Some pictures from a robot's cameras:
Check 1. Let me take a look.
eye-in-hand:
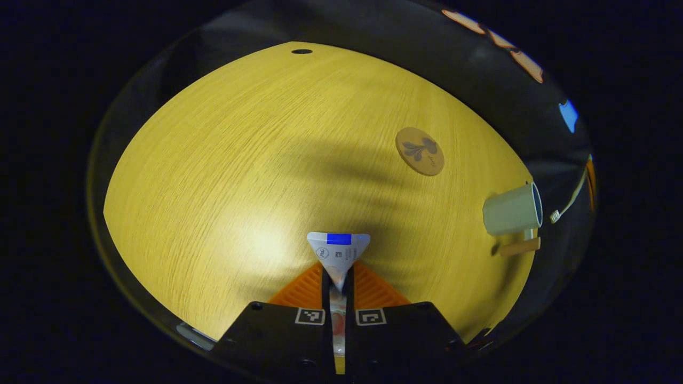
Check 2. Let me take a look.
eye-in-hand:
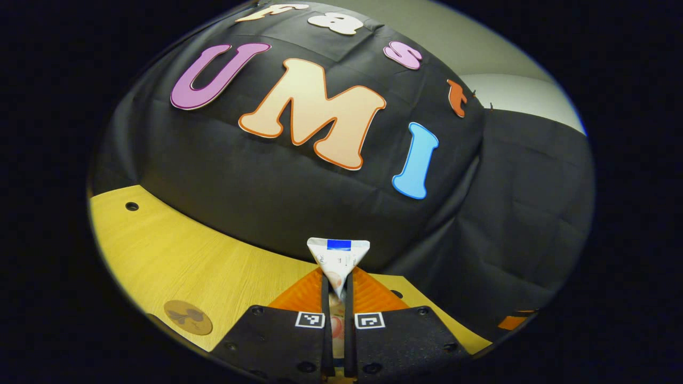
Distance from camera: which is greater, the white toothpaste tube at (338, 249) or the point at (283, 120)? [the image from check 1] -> the point at (283, 120)
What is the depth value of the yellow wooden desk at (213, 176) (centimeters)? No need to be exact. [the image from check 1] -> 14 cm
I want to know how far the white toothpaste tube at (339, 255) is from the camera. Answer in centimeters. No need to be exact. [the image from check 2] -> 12 cm
